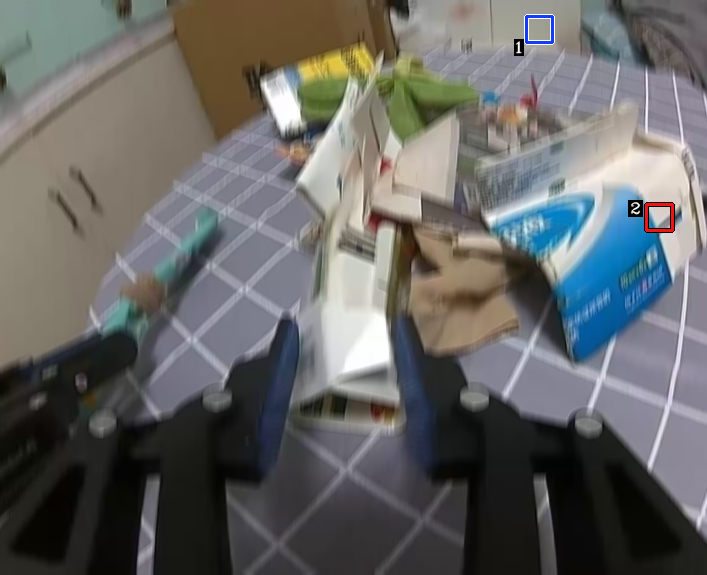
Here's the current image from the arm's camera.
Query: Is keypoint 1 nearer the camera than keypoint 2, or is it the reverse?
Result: Keypoint 2 is closer to the camera.
